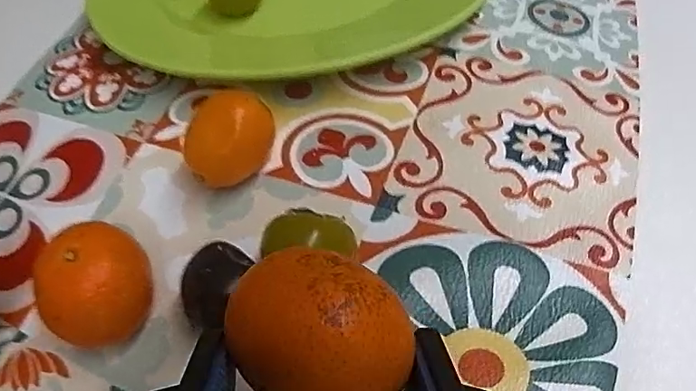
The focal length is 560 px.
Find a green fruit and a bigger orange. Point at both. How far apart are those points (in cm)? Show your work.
Green fruit: pixel (298, 228), depth ≈ 16.2 cm
Bigger orange: pixel (318, 330), depth ≈ 10.0 cm
Gap in the image plane ≈ 1.6 cm
Depth gap = 16.2 - 10.0 = 6.2 cm
Straight-line distance = √(gap in the image plane² + depth gap²) = √(1.6² + 6.2²) = 6.4 cm
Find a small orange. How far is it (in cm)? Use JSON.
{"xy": [91, 273], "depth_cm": 15.1}
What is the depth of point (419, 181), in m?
0.198
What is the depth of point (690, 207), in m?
0.180
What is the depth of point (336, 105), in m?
0.225
